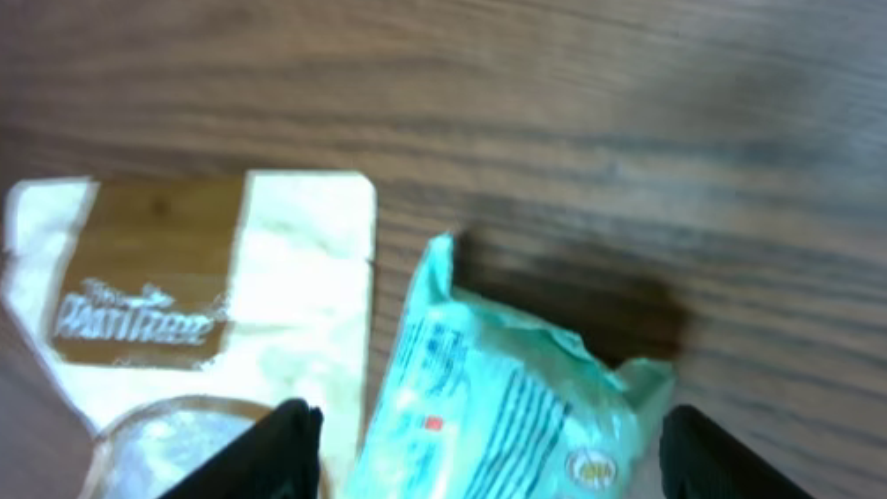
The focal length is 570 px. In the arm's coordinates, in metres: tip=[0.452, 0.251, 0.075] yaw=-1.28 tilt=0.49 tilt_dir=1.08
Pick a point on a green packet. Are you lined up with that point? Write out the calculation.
Green packet: at (512, 429)
Where the gripper would land: (572, 350)
Gap right in the image: about -0.015 m
Gap up in the image: about -0.021 m
Image right, in the arm's axes = (cos(yaw), sin(yaw)) = (cos(-1.28), sin(-1.28)) = (0.287, -0.958)
Image up, in the arm's axes = (-sin(yaw), cos(yaw)) = (0.958, 0.287)
Move = gap right * image right + gap up * image up = -0.015 * (0.287, -0.958) + (-0.021) * (0.958, 0.287) = (-0.024, 0.008) m
Target = tip + move = (0.452, 0.251) + (-0.024, 0.008) = (0.428, 0.259) m
Length of the move = sqrt((-0.024)^2 + 0.008^2) = 0.025 m
Lined up (within 0.02 m)? 0.025 >= 0.02, so no
